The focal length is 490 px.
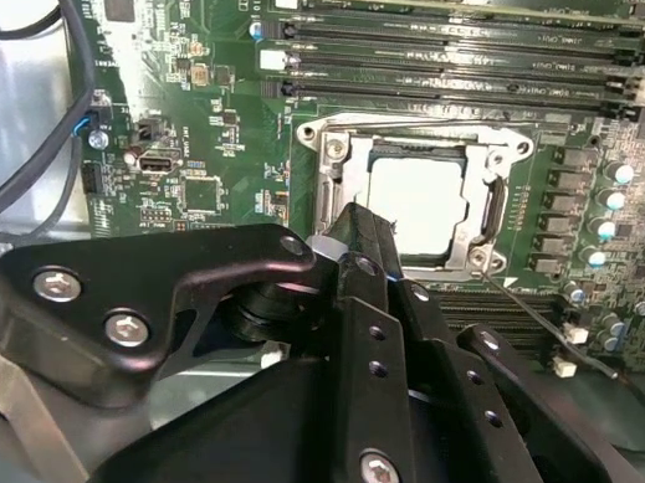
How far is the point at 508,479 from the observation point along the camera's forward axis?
0.227 feet

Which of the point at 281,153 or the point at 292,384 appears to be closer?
the point at 292,384

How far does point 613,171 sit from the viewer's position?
8.53 inches

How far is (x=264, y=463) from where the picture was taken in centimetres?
6.4

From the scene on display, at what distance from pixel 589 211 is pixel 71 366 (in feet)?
0.761

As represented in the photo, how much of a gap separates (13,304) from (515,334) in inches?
9.39

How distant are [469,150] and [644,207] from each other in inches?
3.74

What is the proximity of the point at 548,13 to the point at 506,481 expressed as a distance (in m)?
0.189

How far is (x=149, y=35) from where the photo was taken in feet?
0.647

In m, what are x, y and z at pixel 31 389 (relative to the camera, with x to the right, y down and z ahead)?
(-0.040, 0.020, 0.066)

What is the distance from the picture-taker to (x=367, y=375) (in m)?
0.079

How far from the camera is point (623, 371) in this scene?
0.261 metres

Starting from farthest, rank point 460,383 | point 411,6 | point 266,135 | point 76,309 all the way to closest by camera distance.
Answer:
point 266,135 > point 411,6 > point 460,383 > point 76,309

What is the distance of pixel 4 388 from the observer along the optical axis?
0.229ft

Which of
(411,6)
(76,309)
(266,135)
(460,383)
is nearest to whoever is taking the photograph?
(76,309)

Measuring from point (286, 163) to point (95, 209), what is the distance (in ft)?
0.294

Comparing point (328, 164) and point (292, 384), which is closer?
point (292, 384)

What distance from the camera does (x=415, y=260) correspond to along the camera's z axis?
0.234m

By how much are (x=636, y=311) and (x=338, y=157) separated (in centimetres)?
17.8

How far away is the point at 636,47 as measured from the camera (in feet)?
0.645

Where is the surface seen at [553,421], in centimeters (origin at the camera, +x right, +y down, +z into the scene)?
(4.7, 3.7, 9.8)

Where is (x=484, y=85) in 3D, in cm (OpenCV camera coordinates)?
(6.8, -6.5, 20.6)

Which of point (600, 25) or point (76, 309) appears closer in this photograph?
point (76, 309)
